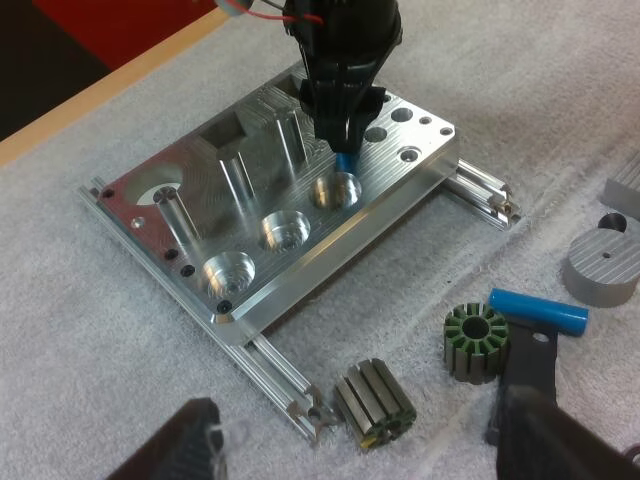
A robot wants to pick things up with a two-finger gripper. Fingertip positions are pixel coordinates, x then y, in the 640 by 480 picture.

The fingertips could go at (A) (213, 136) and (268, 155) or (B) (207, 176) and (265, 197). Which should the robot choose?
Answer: B

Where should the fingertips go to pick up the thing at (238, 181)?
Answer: [[214, 191], [262, 174]]

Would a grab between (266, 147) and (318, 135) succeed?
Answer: Yes

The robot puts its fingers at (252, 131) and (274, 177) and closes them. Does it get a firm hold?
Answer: No

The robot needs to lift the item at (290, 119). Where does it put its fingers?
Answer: [[269, 149], [316, 137]]

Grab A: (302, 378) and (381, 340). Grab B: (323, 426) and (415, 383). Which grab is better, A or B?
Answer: B

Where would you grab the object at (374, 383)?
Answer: [[332, 433], [413, 387]]

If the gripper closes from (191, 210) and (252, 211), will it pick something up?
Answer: No

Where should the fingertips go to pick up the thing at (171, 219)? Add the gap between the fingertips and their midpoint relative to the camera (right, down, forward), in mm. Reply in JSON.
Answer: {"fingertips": [[155, 236], [204, 212]], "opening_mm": 39, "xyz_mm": [-111, -20, 444]}

